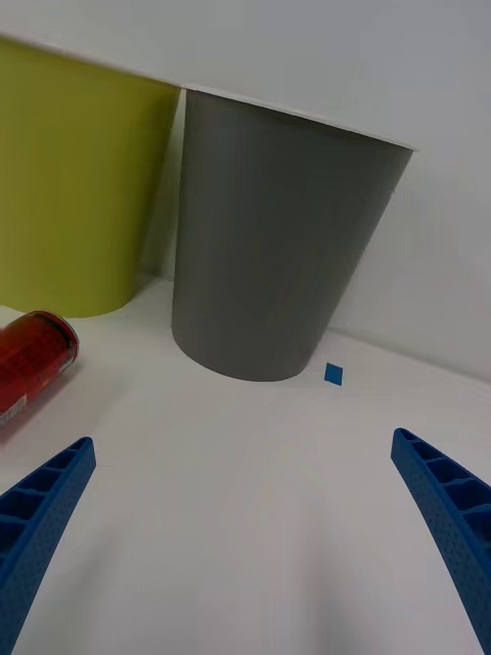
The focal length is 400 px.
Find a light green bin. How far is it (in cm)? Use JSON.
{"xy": [72, 185], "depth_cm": 33.0}
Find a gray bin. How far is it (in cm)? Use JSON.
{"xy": [277, 247], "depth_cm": 31.2}
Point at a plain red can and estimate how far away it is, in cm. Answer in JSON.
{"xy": [31, 360], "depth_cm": 27.1}
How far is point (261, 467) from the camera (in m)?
0.295
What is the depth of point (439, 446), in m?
0.369
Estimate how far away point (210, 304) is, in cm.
35.5
